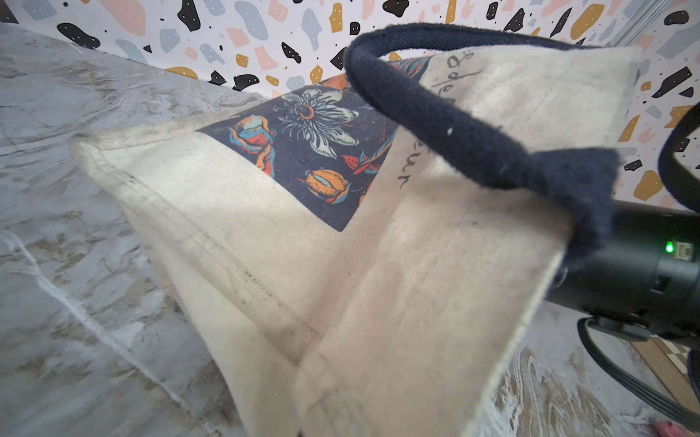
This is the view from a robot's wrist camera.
When the spot at (289, 58) and the spot at (329, 191) are compared by camera distance, the farther is the spot at (289, 58).
When the spot at (638, 15) and the spot at (520, 104) are compared by camera distance, the farther is the spot at (638, 15).
When the spot at (609, 386) and the spot at (177, 68) are compared by camera distance, the farther is the spot at (177, 68).
Between the spot at (609, 386) and the spot at (638, 15), the distance is 76.0 cm.
Looking through the camera, the spot at (181, 78) is about 41.2 cm away.
